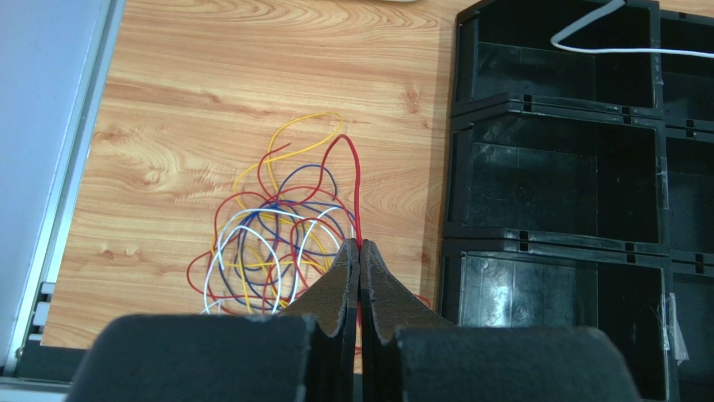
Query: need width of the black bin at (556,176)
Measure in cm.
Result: approx. 11.7 centimetres
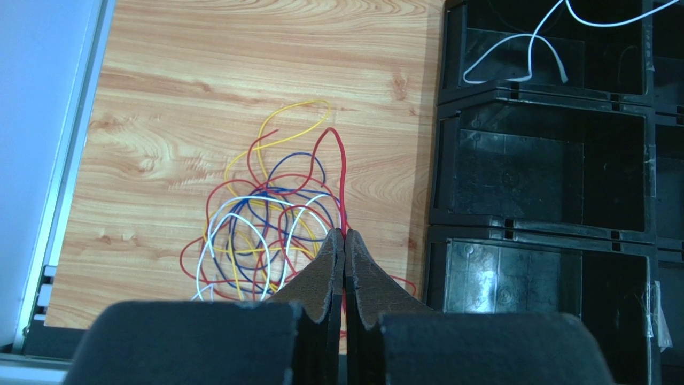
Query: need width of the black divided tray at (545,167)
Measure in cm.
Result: approx. 12.0 centimetres
